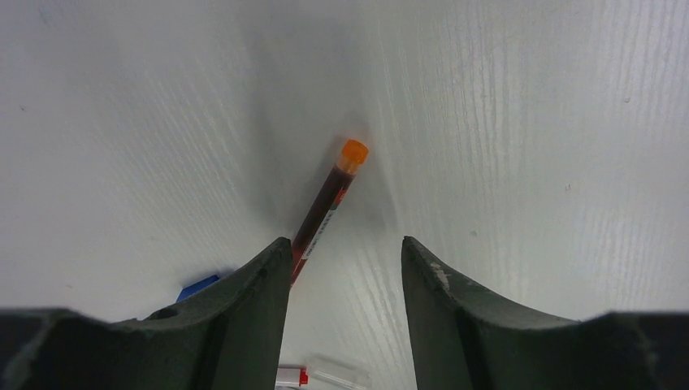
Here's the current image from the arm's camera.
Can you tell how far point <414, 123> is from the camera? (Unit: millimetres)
132mm.
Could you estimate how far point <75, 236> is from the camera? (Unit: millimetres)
159mm.
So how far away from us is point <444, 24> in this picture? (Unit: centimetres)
11.3cm.
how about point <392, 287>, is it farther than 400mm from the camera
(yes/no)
No.
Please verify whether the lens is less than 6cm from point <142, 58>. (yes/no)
No.
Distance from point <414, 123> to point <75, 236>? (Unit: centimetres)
15.9cm.
